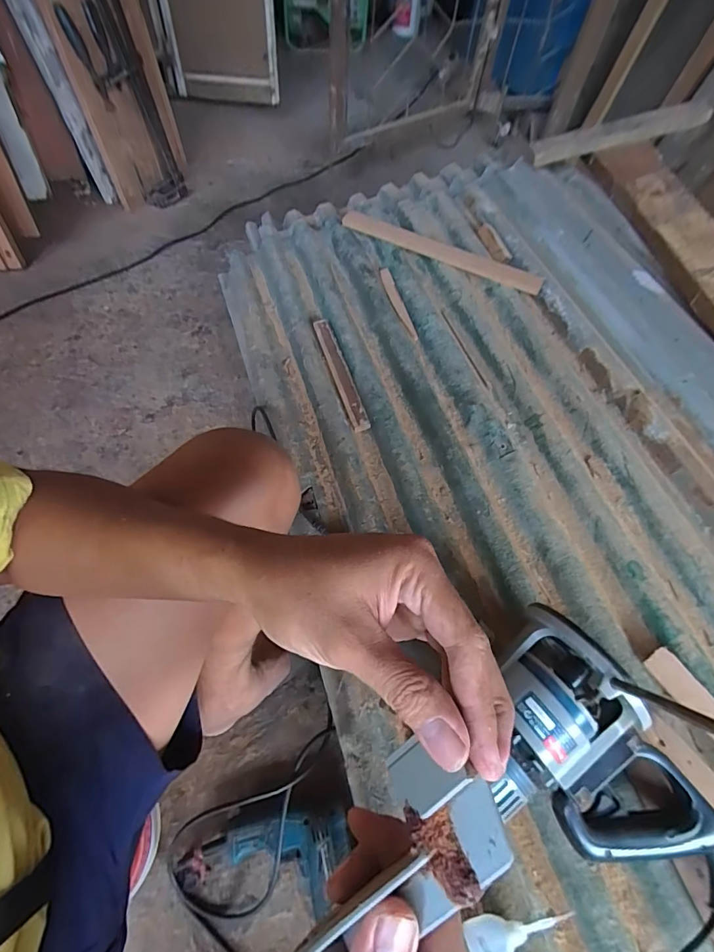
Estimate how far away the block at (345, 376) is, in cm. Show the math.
Edge pixels: (319, 319), (363, 432)
Real size ≈ 23.0 cm
Size in the image = sqrt((363 - 319)^2 + (432 - 319)^2) = 121 px
Focal length ≈ 420 px
Depth = focal length * real size / size in the image = 420 * 23.0 / 121 = 79.8 cm
